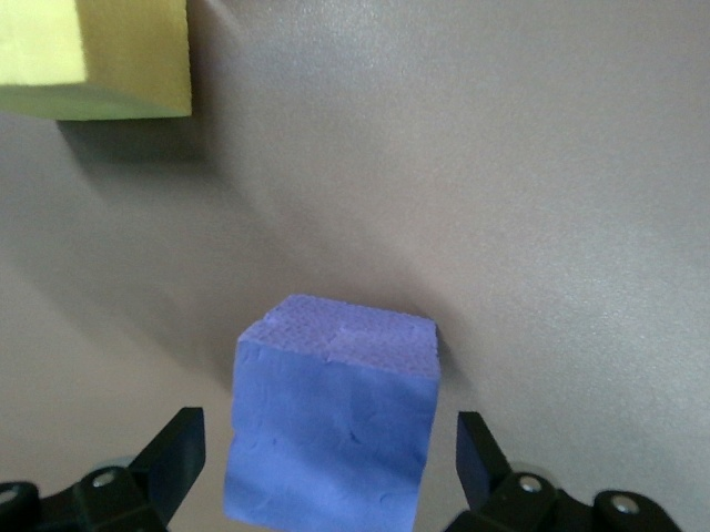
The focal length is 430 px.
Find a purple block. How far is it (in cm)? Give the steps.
Pixel: (336, 379)
Endpoints: (233, 405), (430, 429)
Apparent span = sqrt((430 - 233)**2 + (429 - 405)**2) = 198 px
Actual span ~ 5.7 cm
Distance from the camera = focal length * actual span / apparent span = 430 * 5.7 / 198 = 12.4 cm
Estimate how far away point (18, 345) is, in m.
0.20
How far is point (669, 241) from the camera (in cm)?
15.4
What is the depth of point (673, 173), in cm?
14.9
